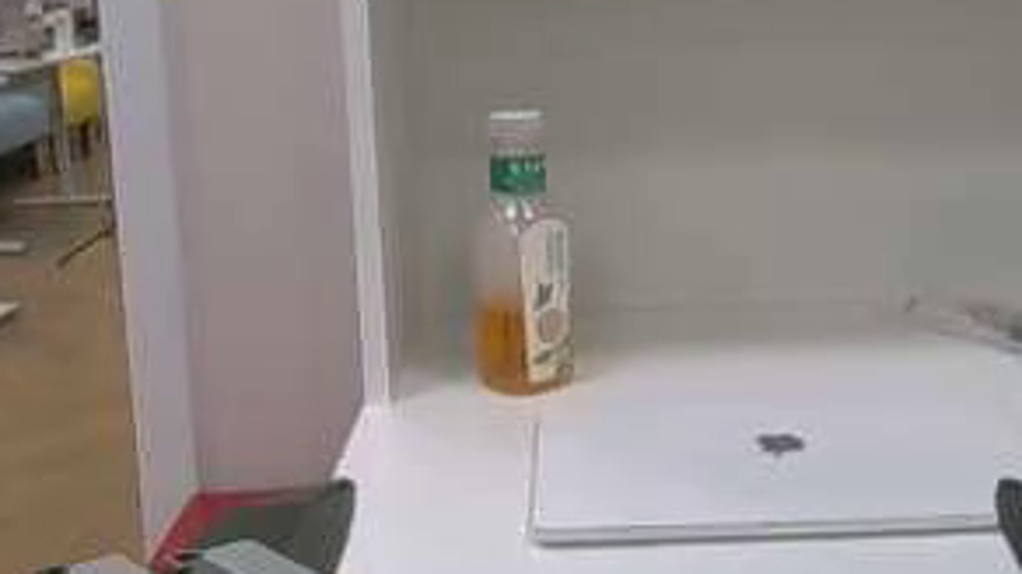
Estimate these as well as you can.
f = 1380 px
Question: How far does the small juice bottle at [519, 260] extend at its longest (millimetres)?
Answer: about 202 millimetres

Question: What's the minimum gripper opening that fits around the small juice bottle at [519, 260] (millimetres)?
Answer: about 65 millimetres

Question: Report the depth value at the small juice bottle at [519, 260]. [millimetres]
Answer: about 979 millimetres

